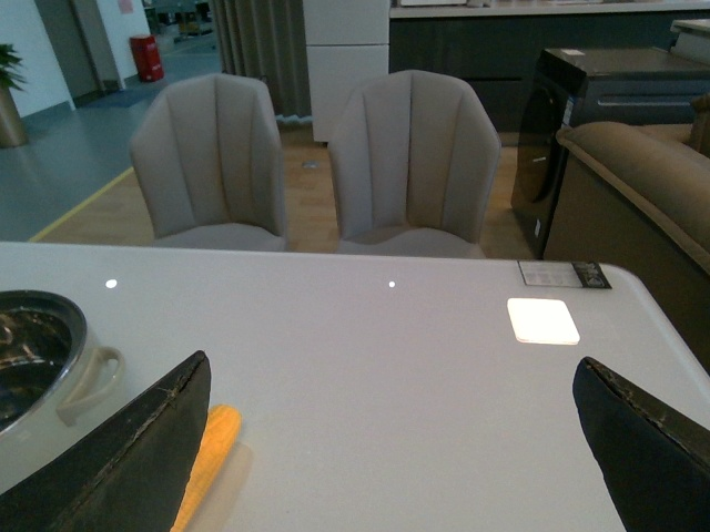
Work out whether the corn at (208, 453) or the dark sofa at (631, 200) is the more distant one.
dark sofa
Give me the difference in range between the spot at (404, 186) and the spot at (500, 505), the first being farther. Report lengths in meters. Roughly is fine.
0.88
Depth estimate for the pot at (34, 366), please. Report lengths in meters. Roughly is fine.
0.48
